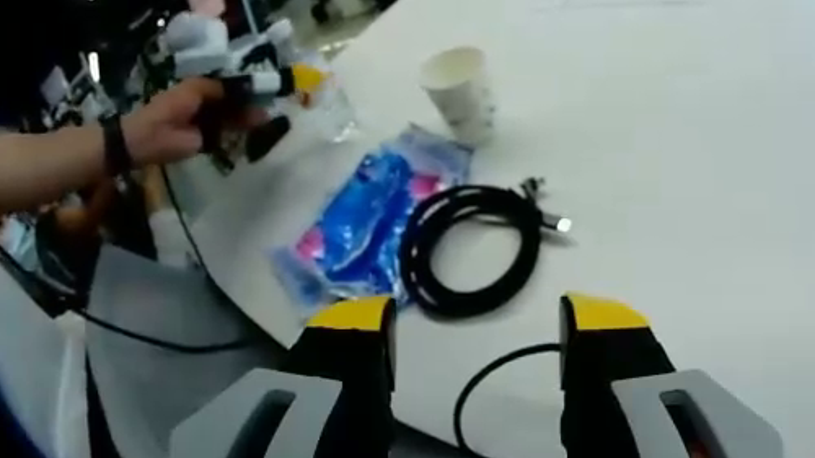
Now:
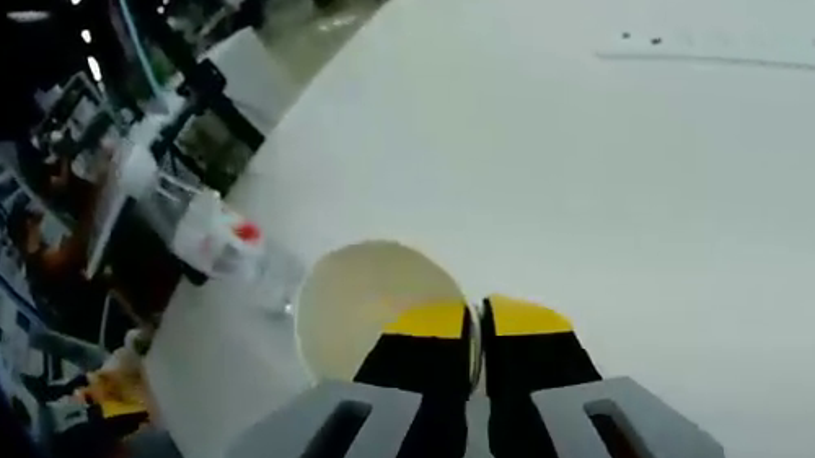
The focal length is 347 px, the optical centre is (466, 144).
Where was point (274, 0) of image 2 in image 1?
[277, 17]
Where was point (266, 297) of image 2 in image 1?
[334, 122]
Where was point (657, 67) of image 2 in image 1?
[565, 11]
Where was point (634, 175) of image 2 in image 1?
[543, 49]
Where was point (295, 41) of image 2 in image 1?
hidden
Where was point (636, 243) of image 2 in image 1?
[540, 70]
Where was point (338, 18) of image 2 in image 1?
[336, 38]
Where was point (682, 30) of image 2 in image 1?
out of view
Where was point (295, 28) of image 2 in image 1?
[297, 44]
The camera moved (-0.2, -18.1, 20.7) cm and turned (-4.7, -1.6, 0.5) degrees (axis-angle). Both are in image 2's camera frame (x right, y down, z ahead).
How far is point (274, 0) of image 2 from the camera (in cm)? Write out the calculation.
Match in image 1: (277, 17)
Lens distortion: too large to triangulate
Depth ≈ 365.7 cm
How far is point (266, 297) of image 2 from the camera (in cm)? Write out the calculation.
Match in image 1: (334, 122)
Lens distortion: too large to triangulate
Depth ≈ 21.8 cm
